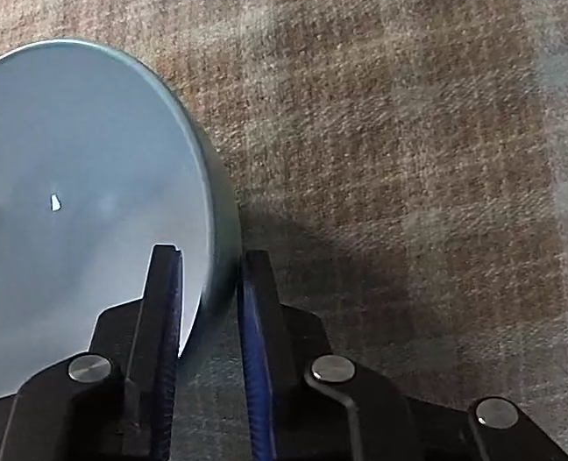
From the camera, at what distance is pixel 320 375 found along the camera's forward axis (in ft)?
0.270

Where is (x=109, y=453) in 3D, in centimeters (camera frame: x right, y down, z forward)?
(-2.3, 3.2, 6.8)

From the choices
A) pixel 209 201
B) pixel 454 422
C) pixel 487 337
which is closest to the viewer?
pixel 454 422

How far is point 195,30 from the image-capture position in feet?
0.590

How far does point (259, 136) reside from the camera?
0.171m

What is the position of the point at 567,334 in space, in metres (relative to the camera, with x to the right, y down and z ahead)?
(0.084, 0.034, 0.144)

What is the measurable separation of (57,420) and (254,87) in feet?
0.427

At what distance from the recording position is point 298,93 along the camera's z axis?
169mm

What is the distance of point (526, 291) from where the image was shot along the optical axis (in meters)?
0.148

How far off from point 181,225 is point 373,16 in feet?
0.298

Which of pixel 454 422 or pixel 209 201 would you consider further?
pixel 209 201

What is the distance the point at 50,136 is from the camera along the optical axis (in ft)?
0.463

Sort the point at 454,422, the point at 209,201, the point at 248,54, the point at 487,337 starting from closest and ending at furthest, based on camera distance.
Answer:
the point at 454,422, the point at 209,201, the point at 487,337, the point at 248,54

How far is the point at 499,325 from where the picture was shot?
0.490 feet

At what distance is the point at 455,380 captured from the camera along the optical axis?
152 millimetres

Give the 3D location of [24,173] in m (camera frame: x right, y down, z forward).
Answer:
(-0.077, -0.015, 0.148)

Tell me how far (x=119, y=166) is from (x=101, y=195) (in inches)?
0.51

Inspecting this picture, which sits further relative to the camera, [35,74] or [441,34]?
[441,34]

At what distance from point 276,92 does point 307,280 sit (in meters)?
0.061

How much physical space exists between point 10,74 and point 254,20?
3.32 inches

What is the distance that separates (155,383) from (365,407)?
3.3 cm

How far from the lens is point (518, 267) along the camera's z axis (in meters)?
0.149

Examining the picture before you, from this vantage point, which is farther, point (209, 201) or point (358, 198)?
point (358, 198)
